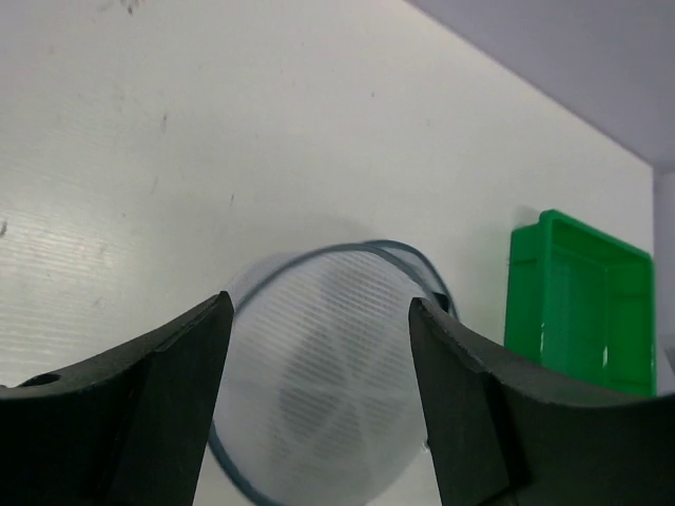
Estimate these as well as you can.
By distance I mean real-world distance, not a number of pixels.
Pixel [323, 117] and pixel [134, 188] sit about 7.8 inches from each other.
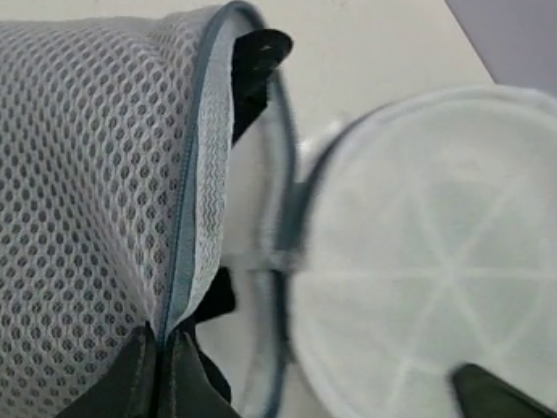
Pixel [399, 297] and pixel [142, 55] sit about 6.5 inches from each other.
